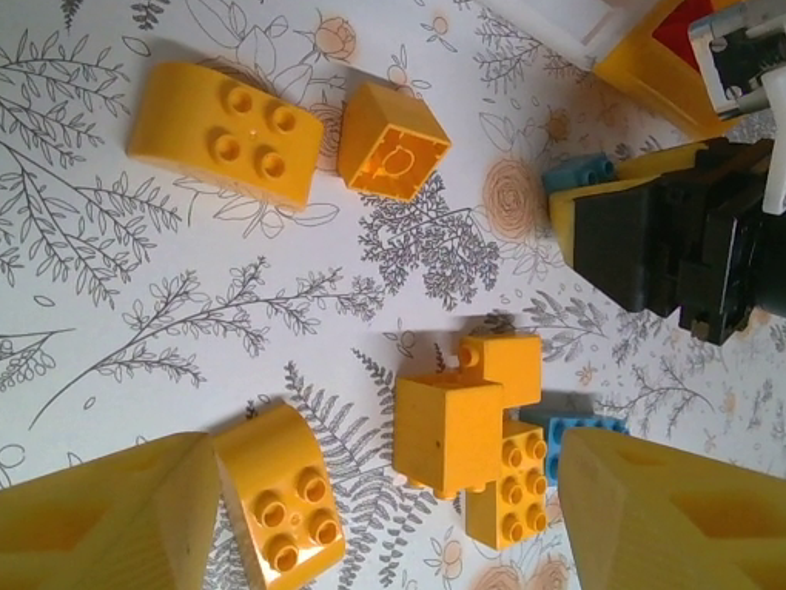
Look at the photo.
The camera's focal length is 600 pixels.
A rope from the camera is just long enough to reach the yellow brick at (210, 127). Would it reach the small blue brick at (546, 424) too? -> no
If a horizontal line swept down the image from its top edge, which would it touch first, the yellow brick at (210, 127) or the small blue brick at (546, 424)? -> the yellow brick
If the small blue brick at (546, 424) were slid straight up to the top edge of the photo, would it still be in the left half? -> no
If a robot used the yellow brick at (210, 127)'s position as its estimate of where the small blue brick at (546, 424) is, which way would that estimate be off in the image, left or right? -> left
